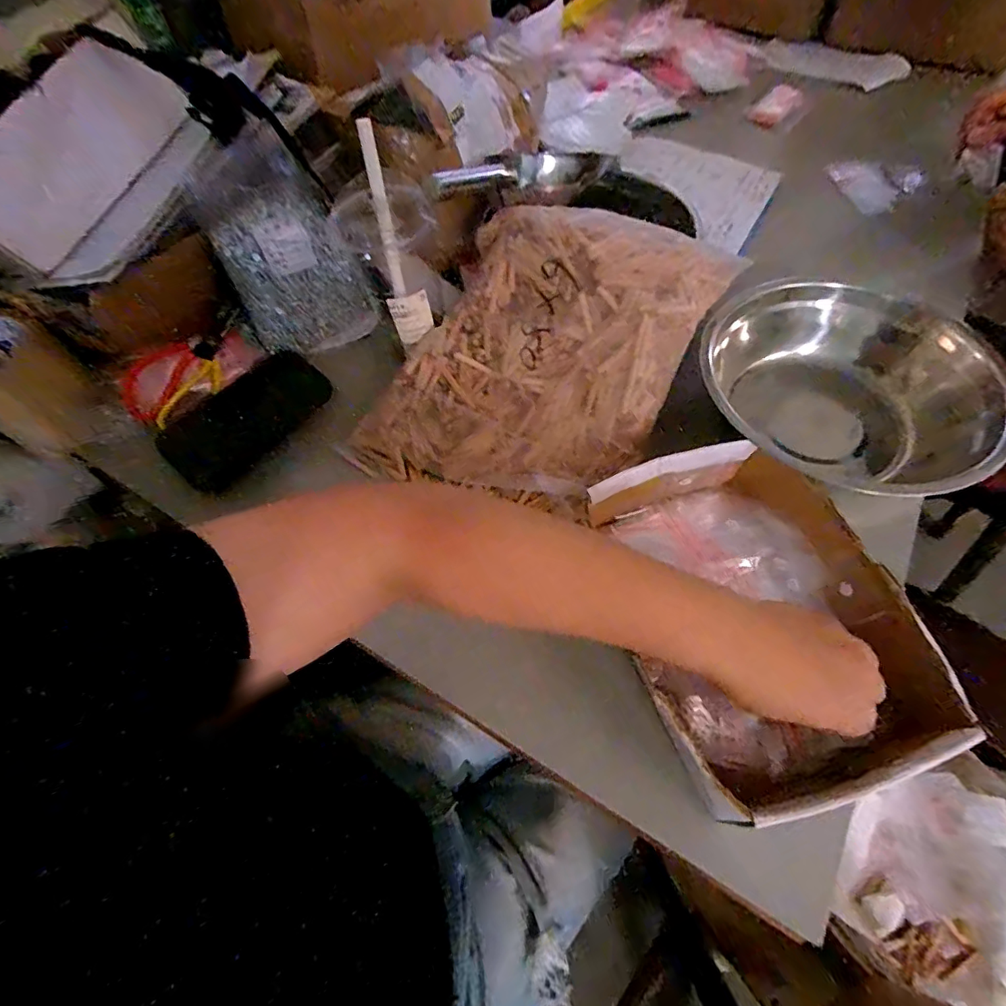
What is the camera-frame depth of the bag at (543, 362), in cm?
47.6
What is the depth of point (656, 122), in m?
0.812
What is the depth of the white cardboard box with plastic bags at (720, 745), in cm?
37.0
